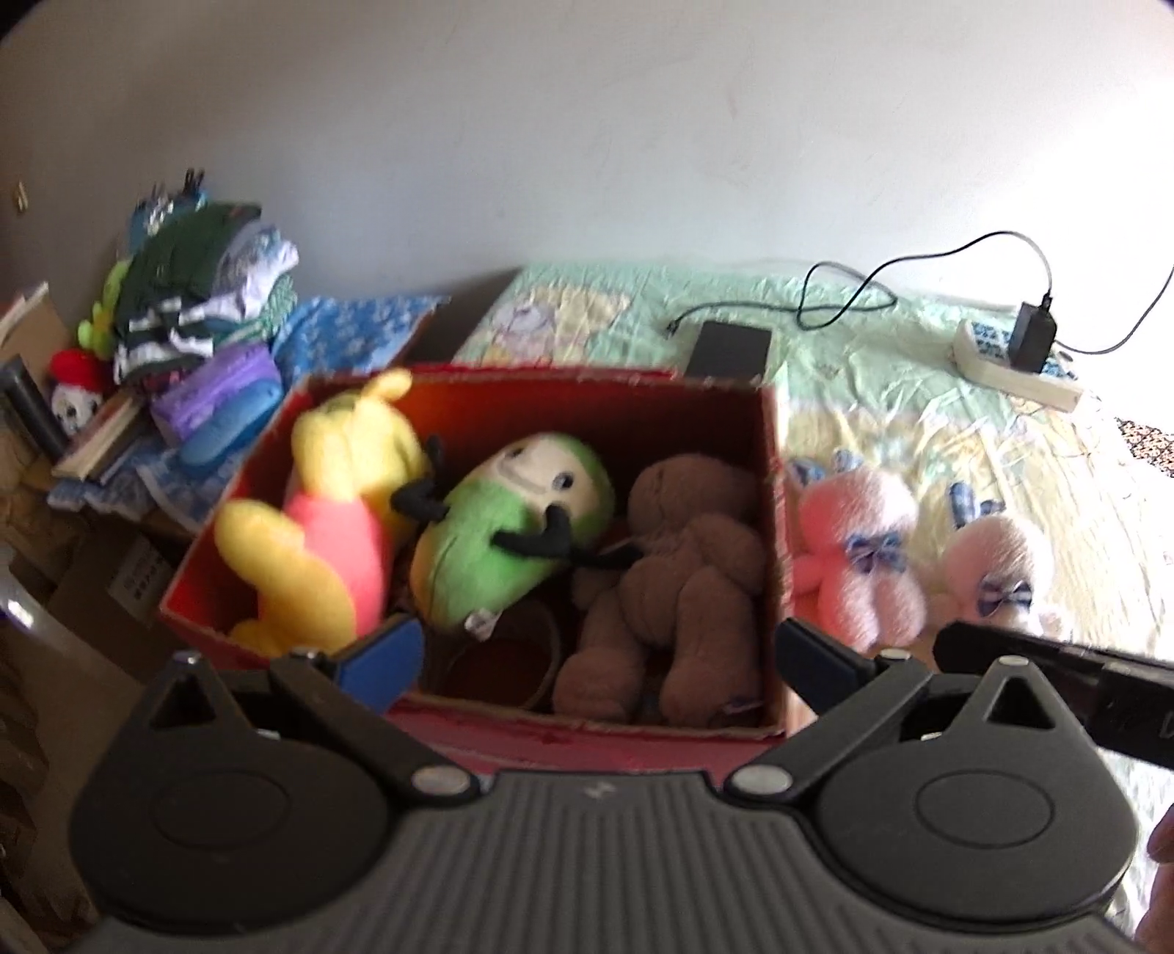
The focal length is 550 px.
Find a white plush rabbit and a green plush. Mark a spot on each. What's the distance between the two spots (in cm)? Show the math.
White plush rabbit: pixel (996, 564), depth ≈ 26.5 cm
Green plush: pixel (507, 528), depth ≈ 24.5 cm
Offset in the image plane ≈ 28.1 cm
Depth offset = 26.5 − 24.5 = 2.0 cm
Total distance = √(offset in the image plane² + depth offset²) = √(28.1² + 2.0²) = 28.2 cm
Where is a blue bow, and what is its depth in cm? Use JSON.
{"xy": [886, 548], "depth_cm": 30.0}
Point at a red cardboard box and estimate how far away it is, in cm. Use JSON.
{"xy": [637, 419], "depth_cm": 30.5}
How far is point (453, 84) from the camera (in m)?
0.515
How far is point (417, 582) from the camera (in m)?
0.238
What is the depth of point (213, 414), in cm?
48.2
